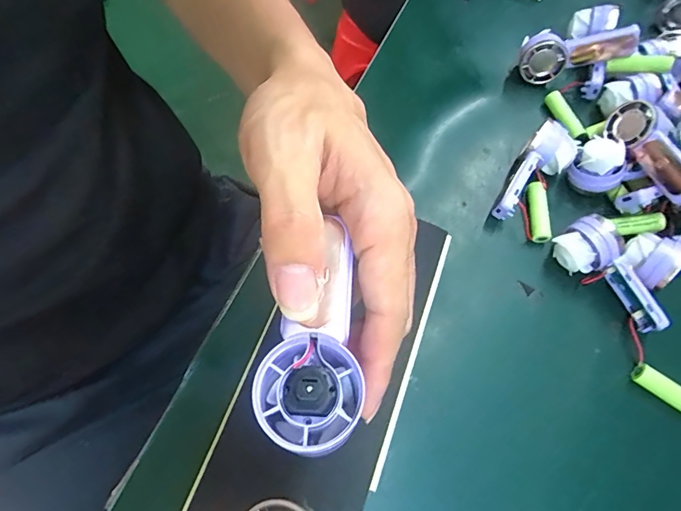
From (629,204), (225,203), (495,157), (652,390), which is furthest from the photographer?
(225,203)

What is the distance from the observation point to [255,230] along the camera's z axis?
50.3 cm

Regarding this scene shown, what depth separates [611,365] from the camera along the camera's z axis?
1.022 ft

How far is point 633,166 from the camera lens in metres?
0.346

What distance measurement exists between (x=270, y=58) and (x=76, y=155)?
182 mm

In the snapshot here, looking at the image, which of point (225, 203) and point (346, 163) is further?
point (225, 203)

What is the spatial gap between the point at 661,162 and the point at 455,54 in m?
0.212

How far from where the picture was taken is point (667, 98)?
0.362 metres

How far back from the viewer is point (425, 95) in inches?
16.60

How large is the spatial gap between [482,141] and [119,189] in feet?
1.071

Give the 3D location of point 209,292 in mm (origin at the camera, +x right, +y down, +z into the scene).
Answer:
(-145, 41, 470)

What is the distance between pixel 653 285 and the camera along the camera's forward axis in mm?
310

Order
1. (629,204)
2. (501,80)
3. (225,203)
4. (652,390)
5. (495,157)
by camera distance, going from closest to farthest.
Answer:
(652,390) → (629,204) → (495,157) → (501,80) → (225,203)

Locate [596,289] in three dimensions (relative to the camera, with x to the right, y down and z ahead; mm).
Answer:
(198, 27, 329)

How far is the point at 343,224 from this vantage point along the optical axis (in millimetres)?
184

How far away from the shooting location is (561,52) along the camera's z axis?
0.394m

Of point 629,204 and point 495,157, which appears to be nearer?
point 629,204

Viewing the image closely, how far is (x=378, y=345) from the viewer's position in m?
0.174

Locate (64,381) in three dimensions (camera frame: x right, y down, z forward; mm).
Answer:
(-252, 115, 389)

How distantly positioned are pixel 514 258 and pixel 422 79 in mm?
210

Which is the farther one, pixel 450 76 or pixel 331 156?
pixel 450 76

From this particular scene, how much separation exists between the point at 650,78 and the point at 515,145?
0.127m

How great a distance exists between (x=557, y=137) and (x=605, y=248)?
0.326 feet
